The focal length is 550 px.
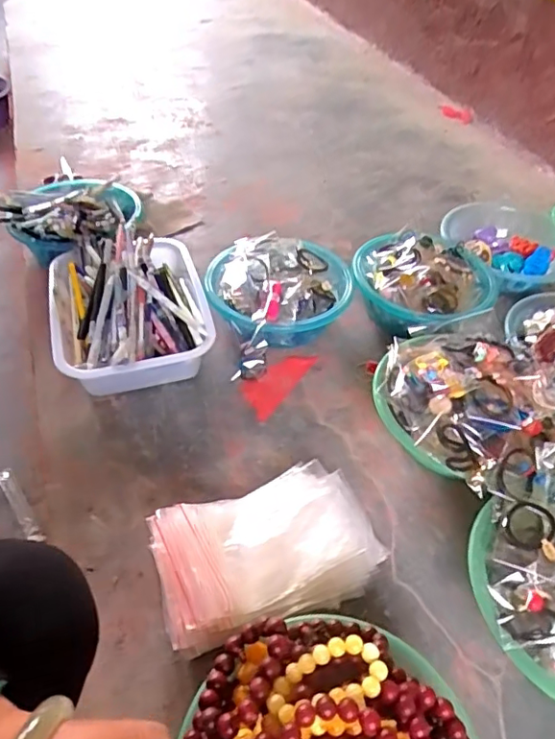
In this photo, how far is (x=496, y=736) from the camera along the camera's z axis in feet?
1.656

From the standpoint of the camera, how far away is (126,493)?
66.0 cm

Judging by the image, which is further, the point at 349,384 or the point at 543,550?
the point at 349,384

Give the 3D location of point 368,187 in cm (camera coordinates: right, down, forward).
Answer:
(19.3, -38.7, 117.4)

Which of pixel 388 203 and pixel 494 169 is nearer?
pixel 388 203

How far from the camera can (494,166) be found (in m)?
1.316

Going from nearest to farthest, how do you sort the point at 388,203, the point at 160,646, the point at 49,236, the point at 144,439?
1. the point at 160,646
2. the point at 144,439
3. the point at 49,236
4. the point at 388,203

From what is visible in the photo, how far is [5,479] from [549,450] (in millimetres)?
795

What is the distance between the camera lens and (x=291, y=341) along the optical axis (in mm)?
829

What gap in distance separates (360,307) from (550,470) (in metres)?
0.385

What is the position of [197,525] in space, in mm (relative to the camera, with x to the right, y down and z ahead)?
(-82, 160, 565)

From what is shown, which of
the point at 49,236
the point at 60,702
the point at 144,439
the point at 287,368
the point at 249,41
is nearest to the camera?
the point at 60,702

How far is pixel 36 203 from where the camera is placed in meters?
0.966

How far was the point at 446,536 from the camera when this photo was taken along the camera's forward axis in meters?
0.645

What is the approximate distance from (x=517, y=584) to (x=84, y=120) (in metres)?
1.431

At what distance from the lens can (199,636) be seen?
0.507m

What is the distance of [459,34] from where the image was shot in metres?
1.481

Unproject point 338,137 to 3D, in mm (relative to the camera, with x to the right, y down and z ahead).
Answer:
(146, -557, 1325)

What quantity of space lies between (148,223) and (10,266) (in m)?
0.437

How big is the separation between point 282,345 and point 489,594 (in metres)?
0.435

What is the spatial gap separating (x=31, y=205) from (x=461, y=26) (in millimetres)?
1224

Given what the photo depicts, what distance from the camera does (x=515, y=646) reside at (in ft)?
1.599

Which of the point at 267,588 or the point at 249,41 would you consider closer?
the point at 267,588
